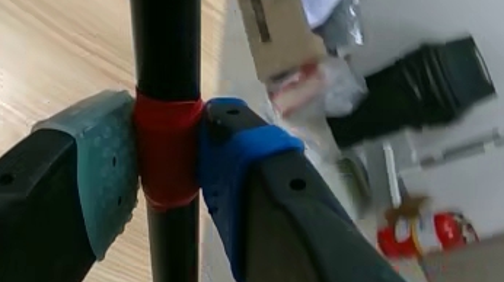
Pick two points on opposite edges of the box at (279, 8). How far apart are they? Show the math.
Physical size ≈ 23.1 cm
Edges: (243, 19), (300, 2)
Size in pixels = √((300 - 243)² + (19 - 2)²) = 59 px
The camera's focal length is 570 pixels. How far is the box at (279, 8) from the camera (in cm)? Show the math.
Distance = focal length × physical size / size in pixels = 570 × 23.1 / 59 = 223.2 cm
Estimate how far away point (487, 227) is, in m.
2.38
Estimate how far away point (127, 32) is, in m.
0.50
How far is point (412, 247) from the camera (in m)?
2.42
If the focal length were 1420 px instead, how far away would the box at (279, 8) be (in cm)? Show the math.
Distance = focal length × physical size / size in pixels = 1420 × 23.1 / 59 = 556.0 cm
